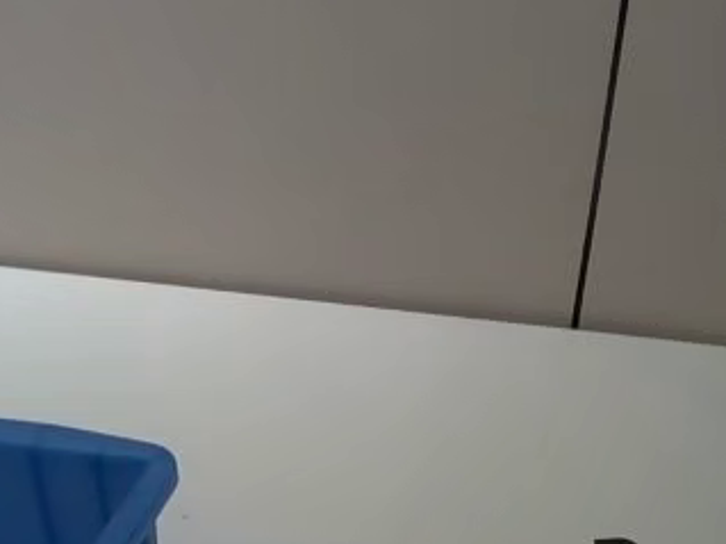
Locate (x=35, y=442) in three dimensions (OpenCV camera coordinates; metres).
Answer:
(-0.114, 0.060, 0.309)

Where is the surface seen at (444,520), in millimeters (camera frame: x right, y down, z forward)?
(36, 108, 383)

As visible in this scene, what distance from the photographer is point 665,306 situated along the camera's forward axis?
529mm

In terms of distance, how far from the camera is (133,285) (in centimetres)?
56.7

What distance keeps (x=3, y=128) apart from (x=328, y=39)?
213mm

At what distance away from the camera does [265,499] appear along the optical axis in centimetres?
39.4

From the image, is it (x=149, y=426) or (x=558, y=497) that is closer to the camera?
(x=558, y=497)

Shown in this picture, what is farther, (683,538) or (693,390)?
(693,390)

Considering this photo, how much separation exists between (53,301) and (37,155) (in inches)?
3.62

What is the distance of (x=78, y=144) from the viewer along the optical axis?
1.822ft

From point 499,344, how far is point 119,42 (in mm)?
276

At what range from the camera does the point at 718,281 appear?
51.6 cm

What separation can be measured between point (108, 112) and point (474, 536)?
332 mm

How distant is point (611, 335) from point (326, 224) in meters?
0.18

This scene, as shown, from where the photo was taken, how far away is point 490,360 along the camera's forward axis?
0.50m

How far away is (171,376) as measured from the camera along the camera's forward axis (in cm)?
47.8

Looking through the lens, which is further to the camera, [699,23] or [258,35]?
[258,35]

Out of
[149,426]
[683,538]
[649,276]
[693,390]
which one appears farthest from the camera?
[649,276]

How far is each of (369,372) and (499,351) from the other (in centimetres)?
7.7

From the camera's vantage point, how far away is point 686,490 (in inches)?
15.82

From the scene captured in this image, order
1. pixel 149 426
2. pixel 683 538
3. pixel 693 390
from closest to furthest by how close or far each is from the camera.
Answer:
1. pixel 683 538
2. pixel 149 426
3. pixel 693 390

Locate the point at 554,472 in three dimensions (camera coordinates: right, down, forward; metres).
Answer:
(0.090, 0.094, 0.413)

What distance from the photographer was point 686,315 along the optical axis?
52.8 cm
